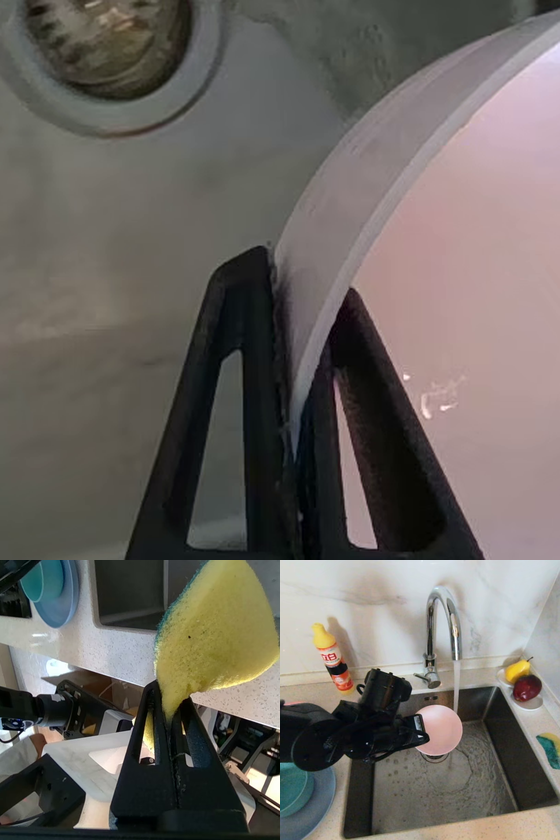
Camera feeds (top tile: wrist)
**Question:** Range to the drain strainer seen at (106,3) (cm)?
**Answer:** 39.7 cm

**Question:** Tell me how far it is between the spot at pixel (22,214) and the drain strainer seen at (106,3). Report lengths in cm.
**Answer:** 10.1 cm

**Question:** the depth at the spot at pixel (264,183) (cm)?
**Answer:** 45.0 cm

**Question:** Give the depth of the spot at pixel (491,206) relative to the camera. Report lengths in cm.
**Answer:** 17.7 cm

**Question:** How far off is the spot at pixel (256,155) from whoever took this picture (cm)?
**Answer:** 44.6 cm

**Question:** Along the viewing direction, how far away is the spot at pixel (474,463) (cm)?
**Answer:** 18.9 cm

